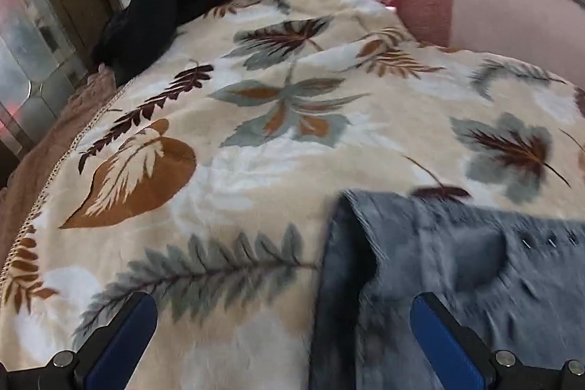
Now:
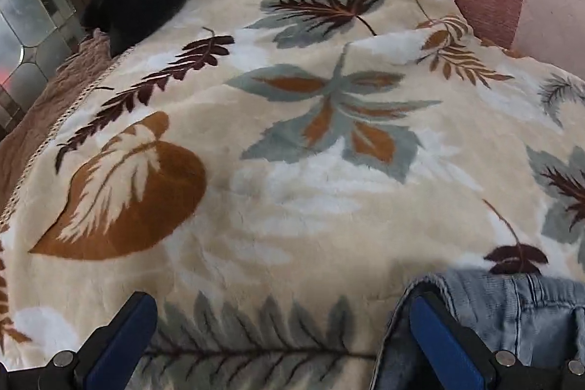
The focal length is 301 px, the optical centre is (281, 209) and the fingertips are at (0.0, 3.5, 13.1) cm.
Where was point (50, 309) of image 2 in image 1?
[76, 266]
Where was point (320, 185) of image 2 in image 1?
[275, 156]
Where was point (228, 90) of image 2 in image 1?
[210, 101]
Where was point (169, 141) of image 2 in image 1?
[170, 137]
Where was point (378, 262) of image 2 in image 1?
[315, 198]
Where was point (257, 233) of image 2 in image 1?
[232, 192]
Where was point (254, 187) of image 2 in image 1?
[229, 164]
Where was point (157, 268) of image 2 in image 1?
[162, 221]
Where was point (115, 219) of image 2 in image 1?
[131, 191]
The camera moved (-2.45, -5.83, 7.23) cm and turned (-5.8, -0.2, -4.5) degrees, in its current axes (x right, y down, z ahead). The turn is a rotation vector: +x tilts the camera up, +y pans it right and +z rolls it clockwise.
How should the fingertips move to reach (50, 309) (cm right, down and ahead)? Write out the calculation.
In image 1: (76, 266)
Lens distortion: too large to triangulate
Depth ≈ 16.3 cm
Right of the camera ≈ -17.0 cm
Down from the camera ≈ 7.3 cm
Offset = (right, down, depth) - fingertips = (-17.0, 7.3, 16.3) - (0.0, 3.5, 13.1) = (-17.0, 3.8, 3.2) cm
Would closing now pinch that exact spot? no
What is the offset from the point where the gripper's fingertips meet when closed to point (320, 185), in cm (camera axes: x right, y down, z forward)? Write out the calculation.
In image 1: (275, 156)
Lens distortion: small
Corrected for the turn = (275, 156) rotated by (5.8, 0.2, 4.5) degrees = (281, 124)
Parallax in y = 124 - 185 = -61 px
Pixels from centre = 124 - 209 = -85 px
Depth = (focal length × move down - pixels from centre × move ahead) / parallax = (301 × (-5.83) - (-85) × 7.23) / (-61) = (-1754.83 - (-614.55)) / (-61) = -1140.28 / (-61) = 18.7 cm
Right of the camera = (x - centre x) × depth / focal length = (320 - 281) × 18.7 / 301 = 2.4 cm
Down from the camera = (y - centre y) × depth / focal length = (185 - 209) × 18.7 / 301 = -1.5 cm
Offset = (right, down, depth) - fingertips = (2.4, -1.5, 18.7) - (0.0, 3.5, 13.1) = (2.4, -5.0, 5.6) cm
Would closing now pinch that exact spot? no
